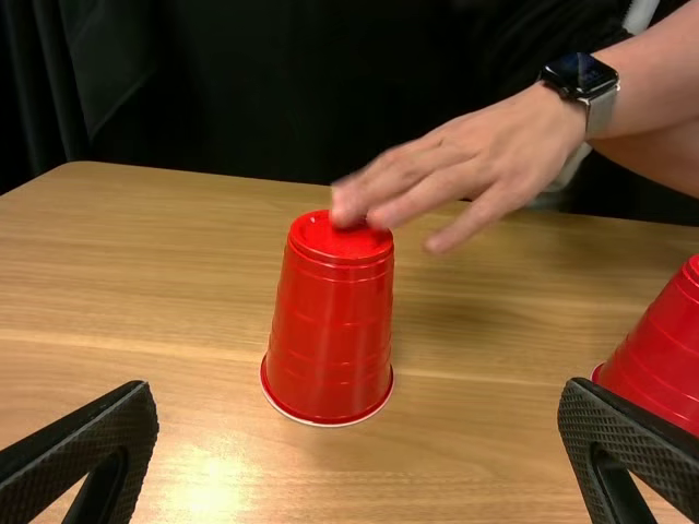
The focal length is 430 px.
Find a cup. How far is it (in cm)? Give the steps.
Pixel: (326, 373)
Edges: (326, 425), (328, 212)
Apparent span = √((328 − 326)² + (425 − 212)²) = 213 px
Real span ≈ 13.2 cm
Distance from the camera = focal length × real span ÷ apparent span = 430 × 13.2 ÷ 213 = 26.6 cm
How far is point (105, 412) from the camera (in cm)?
7.0
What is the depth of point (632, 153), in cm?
34.2
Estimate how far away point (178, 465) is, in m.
0.23
